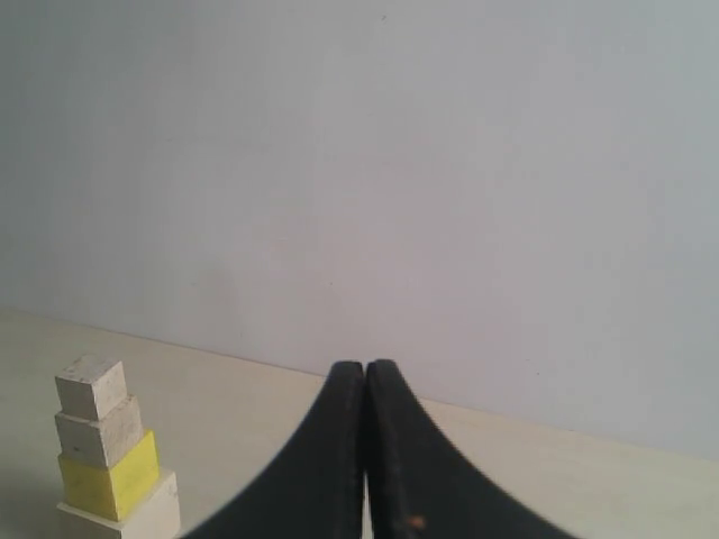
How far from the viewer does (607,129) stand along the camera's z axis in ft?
2.077

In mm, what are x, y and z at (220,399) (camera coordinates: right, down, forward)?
(-207, 228, 838)

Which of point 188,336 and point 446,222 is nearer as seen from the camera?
point 446,222

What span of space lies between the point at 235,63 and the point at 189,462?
0.529 meters

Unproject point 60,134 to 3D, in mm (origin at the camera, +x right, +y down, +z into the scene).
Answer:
(-479, -183, 898)

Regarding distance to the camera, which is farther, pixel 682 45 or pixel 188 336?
pixel 188 336

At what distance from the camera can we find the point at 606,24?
59.8cm

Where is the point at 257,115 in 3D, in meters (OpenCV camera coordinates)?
(-0.140, -0.185, 0.773)

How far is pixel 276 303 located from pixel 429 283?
0.833 ft

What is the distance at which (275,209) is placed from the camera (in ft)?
2.677

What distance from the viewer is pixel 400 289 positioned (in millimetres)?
792

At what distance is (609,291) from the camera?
2.281 feet

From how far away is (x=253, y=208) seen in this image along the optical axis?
82.9 cm

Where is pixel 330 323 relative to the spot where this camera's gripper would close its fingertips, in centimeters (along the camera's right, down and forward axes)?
(-4.4, 8.4, 73.5)

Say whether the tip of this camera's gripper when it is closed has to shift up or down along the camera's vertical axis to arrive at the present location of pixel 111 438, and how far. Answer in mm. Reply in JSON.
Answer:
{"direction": "down", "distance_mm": 137}

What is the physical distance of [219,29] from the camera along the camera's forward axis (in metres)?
0.747

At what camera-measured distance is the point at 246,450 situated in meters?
0.735

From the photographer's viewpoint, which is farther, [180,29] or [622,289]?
[180,29]

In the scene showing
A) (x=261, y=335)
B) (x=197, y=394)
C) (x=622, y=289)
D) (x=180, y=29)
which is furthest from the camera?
(x=261, y=335)

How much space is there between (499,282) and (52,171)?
0.745m

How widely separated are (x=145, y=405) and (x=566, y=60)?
728 mm

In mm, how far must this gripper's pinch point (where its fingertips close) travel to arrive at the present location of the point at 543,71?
602

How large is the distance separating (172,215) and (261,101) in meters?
0.250

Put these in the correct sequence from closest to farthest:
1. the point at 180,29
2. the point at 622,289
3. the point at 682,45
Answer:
the point at 682,45 < the point at 622,289 < the point at 180,29

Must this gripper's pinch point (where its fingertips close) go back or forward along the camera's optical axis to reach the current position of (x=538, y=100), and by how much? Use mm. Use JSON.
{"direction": "forward", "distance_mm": 526}

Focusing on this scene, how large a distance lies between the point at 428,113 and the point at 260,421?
0.483 metres

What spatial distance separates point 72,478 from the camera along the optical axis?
1.719 ft
